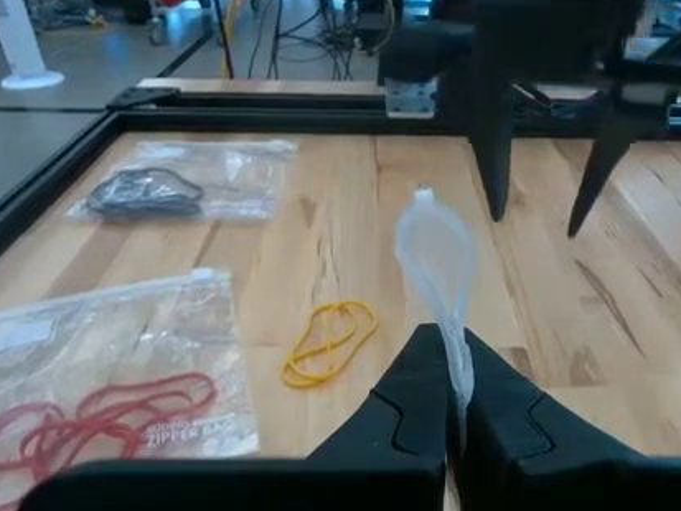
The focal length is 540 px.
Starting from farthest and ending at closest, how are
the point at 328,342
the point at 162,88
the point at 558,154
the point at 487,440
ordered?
1. the point at 162,88
2. the point at 558,154
3. the point at 328,342
4. the point at 487,440

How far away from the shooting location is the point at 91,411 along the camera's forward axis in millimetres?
289

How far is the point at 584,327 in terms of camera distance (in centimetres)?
32.4

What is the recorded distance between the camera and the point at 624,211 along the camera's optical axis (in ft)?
1.44

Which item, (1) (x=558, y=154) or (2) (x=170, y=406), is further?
(1) (x=558, y=154)

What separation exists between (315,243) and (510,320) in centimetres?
15.9

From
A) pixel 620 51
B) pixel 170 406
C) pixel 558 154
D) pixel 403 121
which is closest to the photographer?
pixel 620 51

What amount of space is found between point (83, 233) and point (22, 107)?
301.7cm

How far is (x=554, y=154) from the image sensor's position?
21.19 inches

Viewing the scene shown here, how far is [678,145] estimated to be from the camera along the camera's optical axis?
21.63 inches

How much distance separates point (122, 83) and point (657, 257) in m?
3.46

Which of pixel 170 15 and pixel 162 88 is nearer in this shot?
pixel 162 88

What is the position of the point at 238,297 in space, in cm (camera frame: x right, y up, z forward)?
(-6.7, -2.8, 36.4)

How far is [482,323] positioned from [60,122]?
117.40 inches

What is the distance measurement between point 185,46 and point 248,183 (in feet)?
12.26

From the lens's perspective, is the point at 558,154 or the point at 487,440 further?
the point at 558,154

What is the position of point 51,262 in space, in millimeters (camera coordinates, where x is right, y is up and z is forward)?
(-205, -6, 405)

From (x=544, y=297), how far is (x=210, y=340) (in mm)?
218

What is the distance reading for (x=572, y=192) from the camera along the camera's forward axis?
0.47 metres

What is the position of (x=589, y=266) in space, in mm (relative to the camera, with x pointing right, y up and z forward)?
(184, -8, 377)

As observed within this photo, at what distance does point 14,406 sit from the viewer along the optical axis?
294 mm

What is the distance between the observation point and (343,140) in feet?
1.87

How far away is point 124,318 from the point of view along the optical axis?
349 mm
